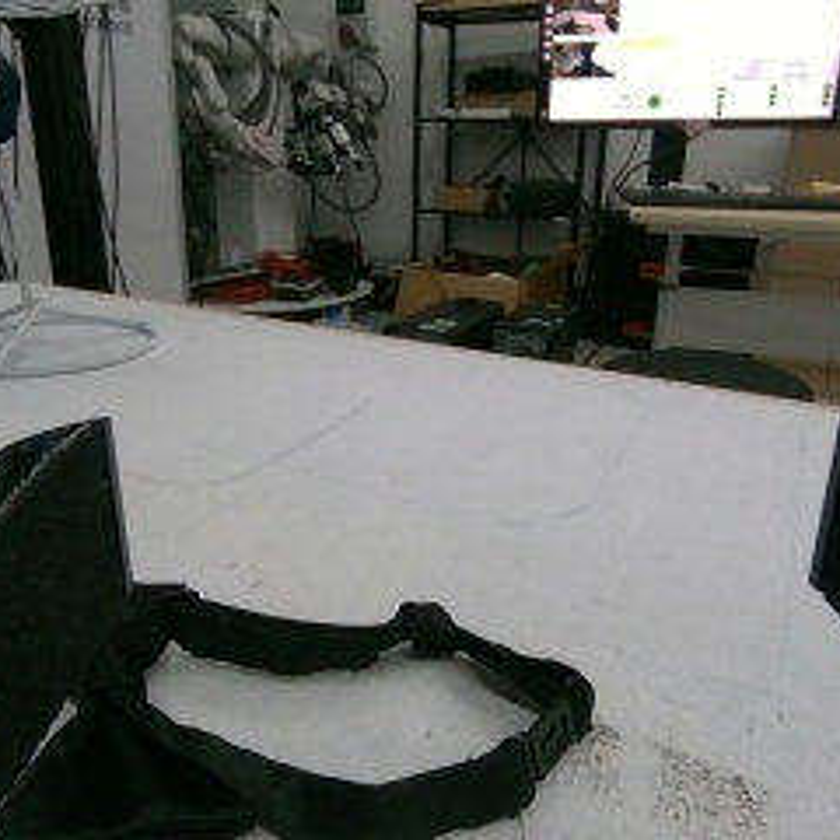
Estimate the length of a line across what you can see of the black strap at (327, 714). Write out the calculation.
True size ~ 11.4 cm
Edge pixels: (78, 714), (589, 714)
Size in pixels = 589 - 78 = 511 px
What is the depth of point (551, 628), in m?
0.221
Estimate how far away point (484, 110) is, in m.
3.118
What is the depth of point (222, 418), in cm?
37.9
